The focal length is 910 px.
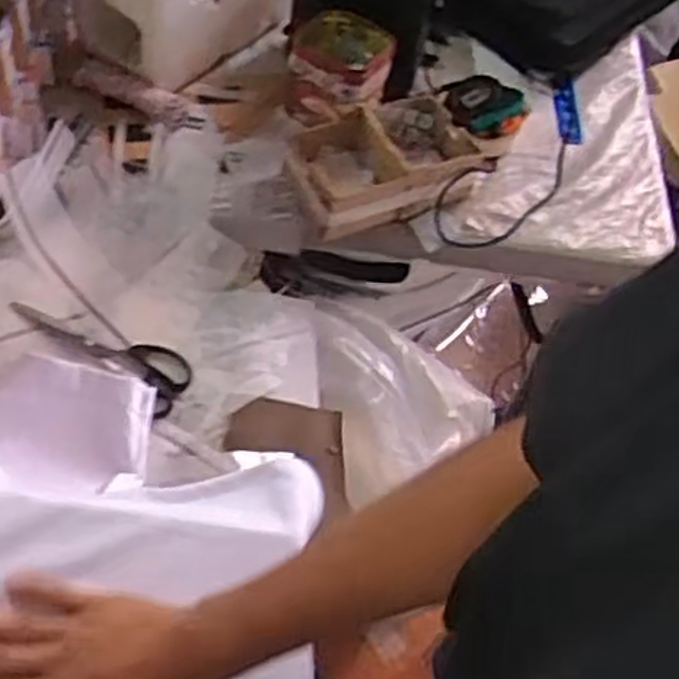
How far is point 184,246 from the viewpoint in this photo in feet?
2.941

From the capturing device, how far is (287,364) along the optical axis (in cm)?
86.2

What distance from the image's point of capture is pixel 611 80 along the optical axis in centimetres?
111.4

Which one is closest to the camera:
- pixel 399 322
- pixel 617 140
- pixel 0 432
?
pixel 0 432

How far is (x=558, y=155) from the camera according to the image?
1.029m

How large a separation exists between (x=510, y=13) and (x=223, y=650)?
83.4cm

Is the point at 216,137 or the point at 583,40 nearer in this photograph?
the point at 216,137

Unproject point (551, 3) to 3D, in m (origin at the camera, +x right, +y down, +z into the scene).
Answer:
(0.245, -0.391, 1.085)

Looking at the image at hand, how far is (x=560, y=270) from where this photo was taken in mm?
968

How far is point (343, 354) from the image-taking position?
126.8 centimetres

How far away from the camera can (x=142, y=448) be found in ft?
2.553

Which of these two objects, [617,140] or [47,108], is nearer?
[47,108]

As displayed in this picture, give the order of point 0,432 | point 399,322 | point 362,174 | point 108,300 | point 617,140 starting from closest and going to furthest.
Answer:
1. point 0,432
2. point 108,300
3. point 362,174
4. point 617,140
5. point 399,322

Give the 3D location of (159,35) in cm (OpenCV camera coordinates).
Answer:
(-18.7, -31.5, 92.9)

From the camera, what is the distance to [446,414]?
1352mm

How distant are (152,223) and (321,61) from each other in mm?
243

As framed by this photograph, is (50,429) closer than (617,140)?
Yes

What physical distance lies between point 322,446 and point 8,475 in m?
0.655

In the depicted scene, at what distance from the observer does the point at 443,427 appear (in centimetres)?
135.1

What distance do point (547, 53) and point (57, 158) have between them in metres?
0.579

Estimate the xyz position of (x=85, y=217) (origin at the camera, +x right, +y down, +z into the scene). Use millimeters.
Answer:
(-254, -121, 890)

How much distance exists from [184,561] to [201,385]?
24.9cm

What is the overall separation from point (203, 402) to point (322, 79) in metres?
0.363
